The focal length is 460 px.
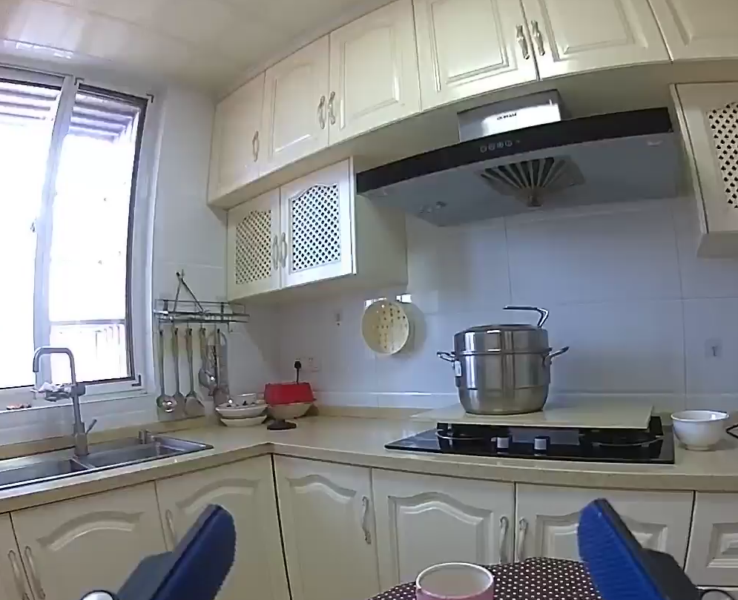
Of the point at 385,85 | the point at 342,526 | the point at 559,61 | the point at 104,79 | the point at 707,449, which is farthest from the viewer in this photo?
the point at 104,79

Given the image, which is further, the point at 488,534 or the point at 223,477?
the point at 223,477

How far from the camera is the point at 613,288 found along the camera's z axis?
131.2cm

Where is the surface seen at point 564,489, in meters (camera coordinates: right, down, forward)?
(0.410, 0.386, 0.835)

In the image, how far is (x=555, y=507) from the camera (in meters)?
0.84

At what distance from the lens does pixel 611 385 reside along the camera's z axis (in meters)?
1.29

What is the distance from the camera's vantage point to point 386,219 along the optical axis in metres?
1.72

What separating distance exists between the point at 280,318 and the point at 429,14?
4.951 ft

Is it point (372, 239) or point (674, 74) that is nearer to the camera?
point (674, 74)

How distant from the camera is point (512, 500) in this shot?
0.90 metres

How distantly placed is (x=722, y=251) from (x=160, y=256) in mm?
2001

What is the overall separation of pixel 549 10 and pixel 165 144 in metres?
1.59

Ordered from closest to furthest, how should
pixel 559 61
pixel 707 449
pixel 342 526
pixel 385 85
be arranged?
pixel 707 449 < pixel 559 61 < pixel 342 526 < pixel 385 85

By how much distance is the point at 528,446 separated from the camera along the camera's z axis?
1.03 m

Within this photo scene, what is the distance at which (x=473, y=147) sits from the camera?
3.649 feet

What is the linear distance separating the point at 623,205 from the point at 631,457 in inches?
33.00

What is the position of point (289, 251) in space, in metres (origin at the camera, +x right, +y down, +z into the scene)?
(-0.309, -0.193, 1.770)

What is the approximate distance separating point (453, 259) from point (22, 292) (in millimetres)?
1639

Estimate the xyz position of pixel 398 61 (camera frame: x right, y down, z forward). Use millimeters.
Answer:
(81, -799, 1374)

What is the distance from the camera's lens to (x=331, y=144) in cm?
151.6

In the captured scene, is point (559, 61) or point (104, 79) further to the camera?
point (104, 79)

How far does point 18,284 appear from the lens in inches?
52.80

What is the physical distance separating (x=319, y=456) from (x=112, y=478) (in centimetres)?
59.2
